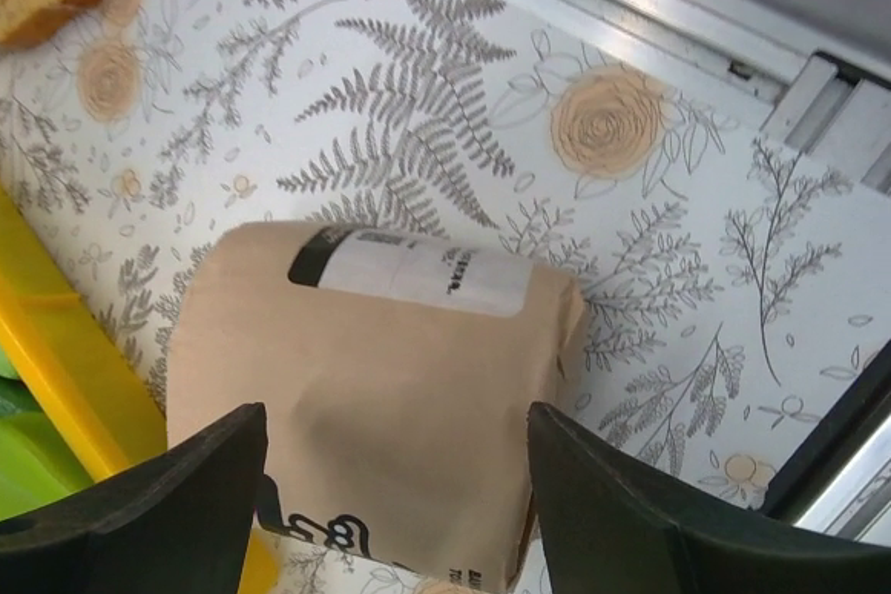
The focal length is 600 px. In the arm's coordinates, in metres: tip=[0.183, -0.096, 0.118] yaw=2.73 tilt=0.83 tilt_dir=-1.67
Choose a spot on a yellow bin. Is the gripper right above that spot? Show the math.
Yellow bin: pixel (82, 379)
Going straight down, the gripper lands at: (407, 410)
Gap right in the picture ≈ -0.172 m
Gap up in the picture ≈ -0.009 m, ignoring height (the point only appears above the landing spot because of the viewpoint)
Picture right, in the arm's axes = (cos(yaw), sin(yaw)) = (cos(2.73), sin(2.73)) = (-0.916, 0.400)
Picture up, in the arm's axes = (-sin(yaw), cos(yaw)) = (-0.400, -0.916)
Move = gap right × picture right + gap up × picture up = -0.172 × (-0.916, 0.400) + (-0.009) × (-0.400, -0.916) = (0.161, -0.061) m
Target = tip + move = (0.183, -0.096) + (0.161, -0.061) = (0.344, -0.157) m
Distance to move = √(0.161² + (-0.061)²) = 0.172 m
Lined up (within 0.02 m)? 0.172 ≥ 0.02, so no
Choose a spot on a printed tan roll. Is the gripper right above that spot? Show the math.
Printed tan roll: pixel (397, 355)
Going straight down, the gripper lands at: (407, 410)
Gap right in the picture ≈ -0.003 m
Gap up in the picture ≈ 0.015 m
Picture right, in the arm's axes = (cos(yaw), sin(yaw)) = (cos(2.73), sin(2.73)) = (-0.916, 0.400)
Picture up, in the arm's axes = (-sin(yaw), cos(yaw)) = (-0.400, -0.916)
Move = gap right × picture right + gap up × picture up = -0.003 × (-0.916, 0.400) + 0.015 × (-0.400, -0.916) = (-0.003, -0.015) m
Target = tip + move = (0.183, -0.096) + (-0.003, -0.015) = (0.180, -0.111) m
Distance to move = √((-0.003)² + (-0.015)²) = 0.015 m
Lined up (within 0.02 m)? 0.015 < 0.02, so yes
